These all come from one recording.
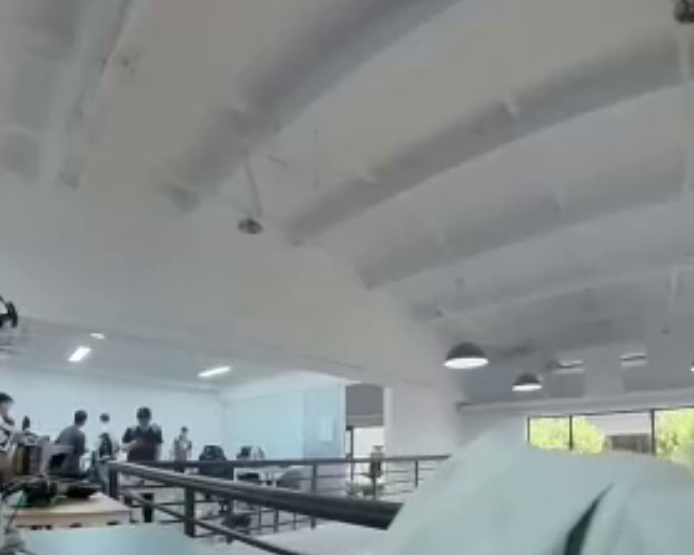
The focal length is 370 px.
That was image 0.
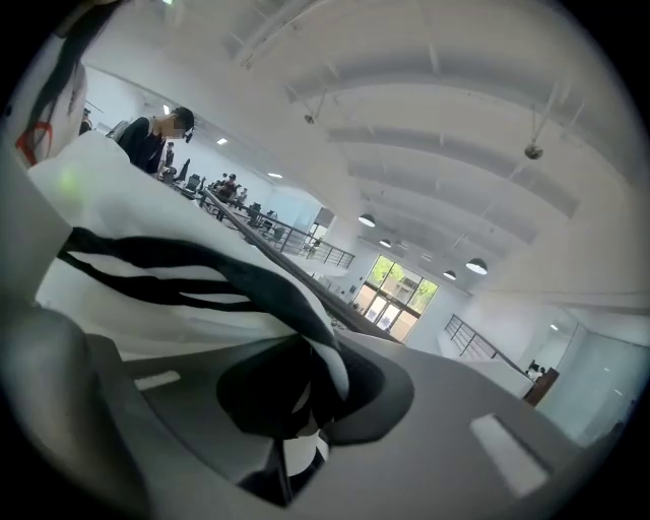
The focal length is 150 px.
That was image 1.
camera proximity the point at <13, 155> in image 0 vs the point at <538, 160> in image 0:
point at <13, 155> in image 0
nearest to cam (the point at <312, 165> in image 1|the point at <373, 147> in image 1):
point at <373, 147> in image 1
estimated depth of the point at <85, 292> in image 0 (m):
3.33
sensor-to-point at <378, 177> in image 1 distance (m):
4.35
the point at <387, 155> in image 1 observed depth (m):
3.19
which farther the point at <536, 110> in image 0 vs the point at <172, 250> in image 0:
point at <172, 250> in image 0
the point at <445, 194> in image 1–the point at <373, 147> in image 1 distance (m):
2.23
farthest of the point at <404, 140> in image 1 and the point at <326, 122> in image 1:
point at <326, 122> in image 1
